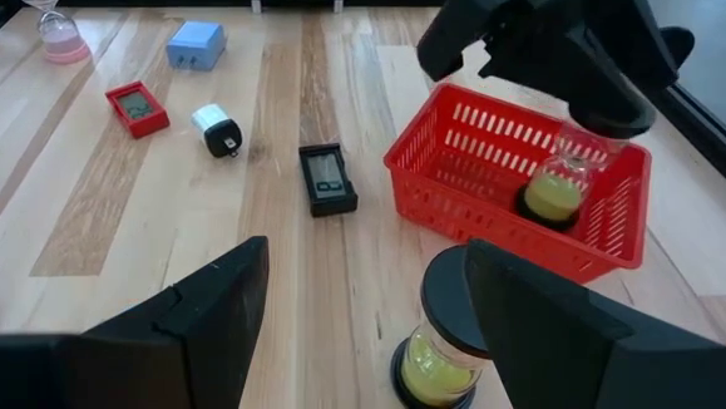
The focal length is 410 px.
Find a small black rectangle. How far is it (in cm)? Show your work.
Pixel: (330, 188)
Endpoints: (306, 183), (346, 175)
Span in the image = √((346 - 306)² + (183 - 175)²) = 41 px
True span ≈ 3.2 cm
Depth = focal length · true span / span in the image = 410 · 3.2 / 41 = 32.0 cm
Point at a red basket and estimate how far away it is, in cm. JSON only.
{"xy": [469, 151], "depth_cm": 34.5}
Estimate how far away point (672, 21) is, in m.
2.48
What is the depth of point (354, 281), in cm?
26.9
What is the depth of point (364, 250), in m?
0.29
